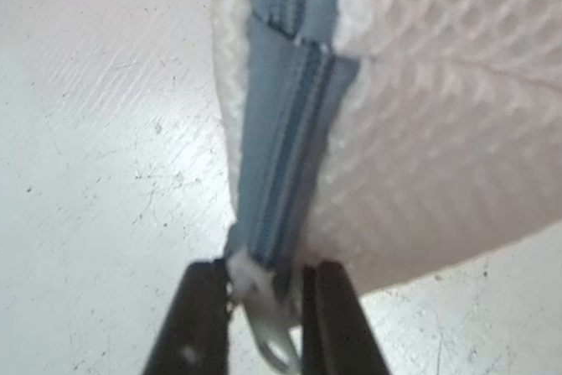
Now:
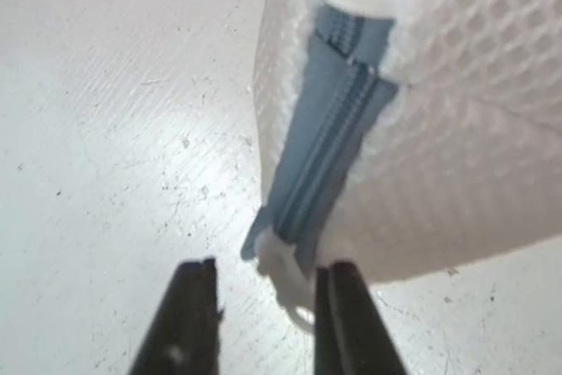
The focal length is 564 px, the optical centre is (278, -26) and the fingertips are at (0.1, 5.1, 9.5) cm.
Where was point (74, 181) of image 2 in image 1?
[44, 176]
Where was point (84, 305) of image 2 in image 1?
[60, 305]
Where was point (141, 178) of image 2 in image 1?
[113, 168]
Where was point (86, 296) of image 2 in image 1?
[62, 296]
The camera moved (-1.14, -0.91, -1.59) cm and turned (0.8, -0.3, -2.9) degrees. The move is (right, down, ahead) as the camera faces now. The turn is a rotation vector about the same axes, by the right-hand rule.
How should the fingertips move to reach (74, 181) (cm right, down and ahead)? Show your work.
In image 1: (44, 176)
Lens distortion: small
With the camera's turn undone = (44, 176) rotated by (-0.8, 0.3, 2.9) degrees = (36, 172)
Disparity in x = 36 - 74 = -38 px
Pixels from centre = 36 - 278 = -242 px
Depth = (focal length * move right - pixels from centre * move ahead) / disparity = (564 * (-1.14) - (-242) * (-1.59)) / (-38) = (-642.96 - 384.78) / (-38) = -1027.74 / (-38) = 27.0 cm
Right of the camera ~ -9.8 cm
Down from the camera ~ 9.3 cm
From the fingertips = (right, down, depth) - fingertips = (-9.8, 9.3, 27.0) - (0.1, 5.1, 9.5) = (-9.9, 4.2, 17.5) cm
Between the fingers? no
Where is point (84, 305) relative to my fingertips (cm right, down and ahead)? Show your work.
In image 1: (60, 305)
Lens distortion: small
With the camera's turn undone = (60, 305) rotated by (-0.8, 0.3, 2.9) degrees = (45, 303)
Disparity in x = 45 - 84 = -39 px
Pixels from centre = 45 - 278 = -233 px
Depth = (focal length * move right - pixels from centre * move ahead) / disparity = (564 * (-1.14) - (-233) * (-1.59)) / (-39) = (-642.96 - 370.47) / (-39) = -1013.43 / (-39) = 26.0 cm
Right of the camera ~ -8.9 cm
Down from the camera ~ 14.3 cm
From the fingertips = (right, down, depth) - fingertips = (-8.9, 14.3, 26.0) - (0.1, 5.1, 9.5) = (-9.0, 9.2, 16.5) cm
Between the fingers? no
